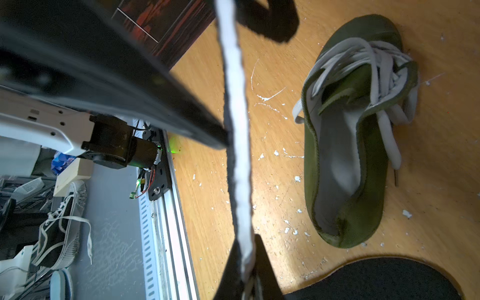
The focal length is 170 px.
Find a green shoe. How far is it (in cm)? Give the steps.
Pixel: (359, 94)
Edge pixels: (319, 234), (380, 15)
Apparent size = sqrt((380 - 319)^2 + (234 - 15)^2) = 227 px
Physical size ≈ 25.5 cm
Depth = focal length * physical size / apparent size = 170 * 25.5 / 227 = 19.1 cm
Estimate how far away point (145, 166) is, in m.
0.395
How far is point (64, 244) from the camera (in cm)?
50.2
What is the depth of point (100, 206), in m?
0.529
